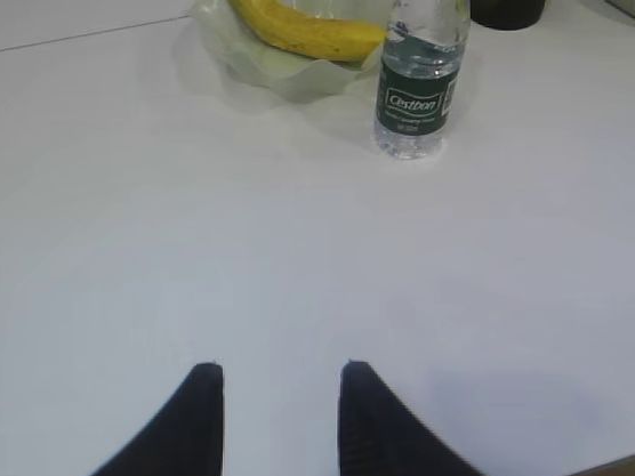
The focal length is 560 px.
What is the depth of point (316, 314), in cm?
39.0
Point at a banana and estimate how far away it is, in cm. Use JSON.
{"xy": [281, 25], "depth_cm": 57.6}
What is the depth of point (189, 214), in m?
0.459
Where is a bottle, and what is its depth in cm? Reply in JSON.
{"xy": [427, 29], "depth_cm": 39.5}
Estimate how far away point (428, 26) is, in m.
0.395
